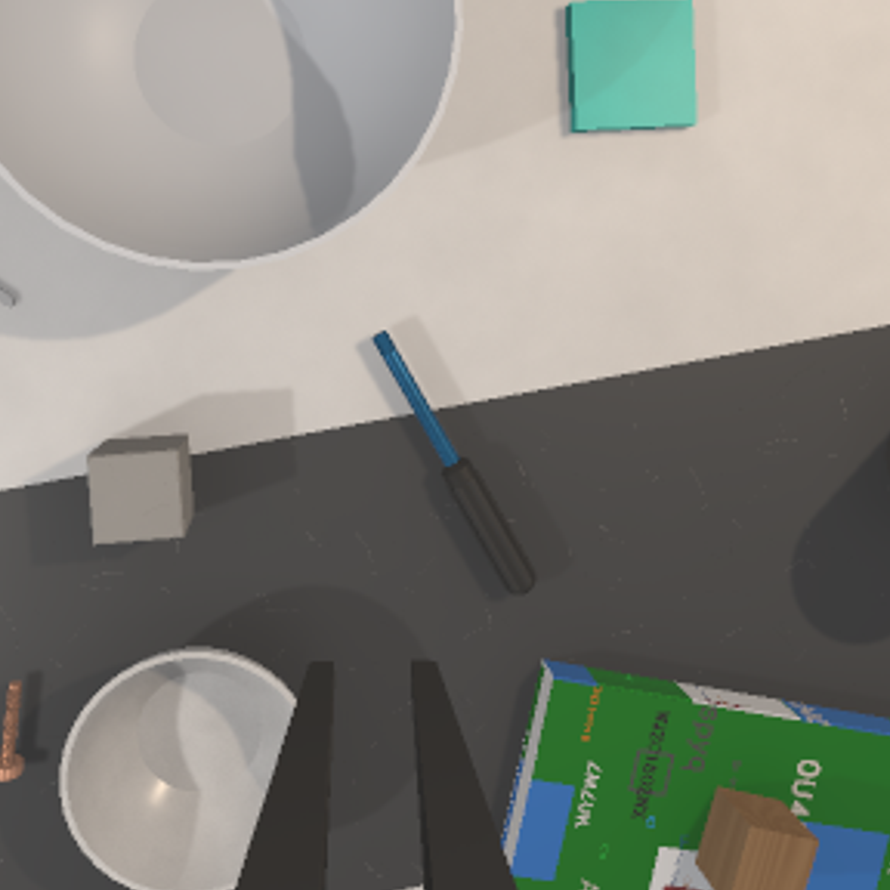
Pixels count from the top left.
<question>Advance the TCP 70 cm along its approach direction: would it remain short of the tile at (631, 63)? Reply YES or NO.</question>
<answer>NO.</answer>
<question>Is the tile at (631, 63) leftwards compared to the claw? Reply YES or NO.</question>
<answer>NO.</answer>
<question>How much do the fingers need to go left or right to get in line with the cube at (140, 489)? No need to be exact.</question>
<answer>From here, 10 cm left.</answer>
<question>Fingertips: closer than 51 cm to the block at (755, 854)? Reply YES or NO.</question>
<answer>YES.</answer>
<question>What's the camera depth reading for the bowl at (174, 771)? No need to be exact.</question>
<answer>I'd say 41 cm.</answer>
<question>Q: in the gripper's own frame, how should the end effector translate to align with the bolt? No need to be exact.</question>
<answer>Move the gripper 17 cm left and 20 cm down.</answer>
